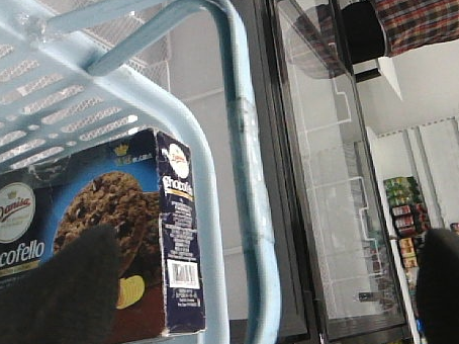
> What is the separation between the fingertips and the light blue basket at (35, 107)? Round it. Tell me briefly.
24 cm from the fingertips.
